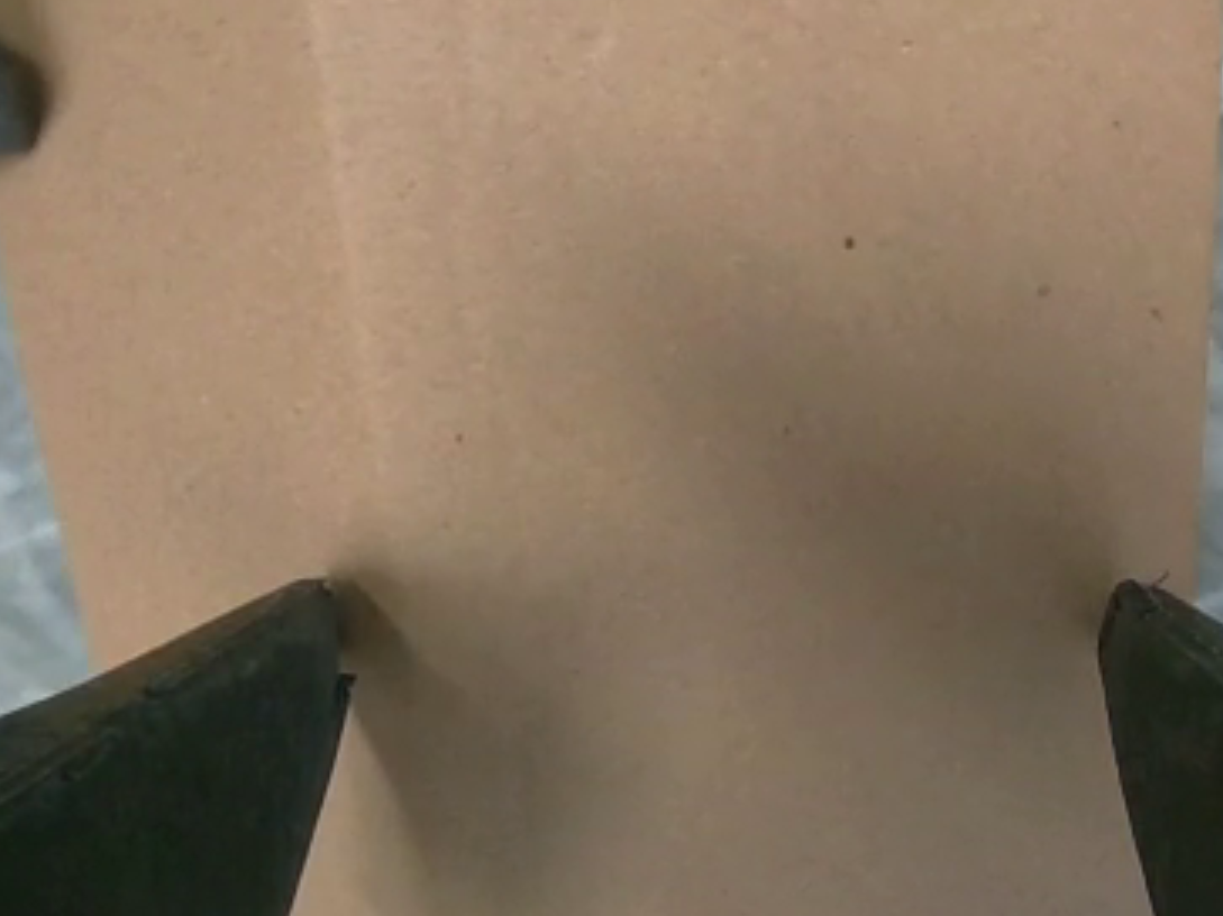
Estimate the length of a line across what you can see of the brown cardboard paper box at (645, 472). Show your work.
Physical span ≈ 13.2 cm
Endpoints: (45, 449), (1193, 494)
Span in the image = √((1193 − 45)² + (494 − 449)²) = 1149 px
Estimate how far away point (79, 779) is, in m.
0.09
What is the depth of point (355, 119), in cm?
13.4
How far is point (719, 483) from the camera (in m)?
0.15
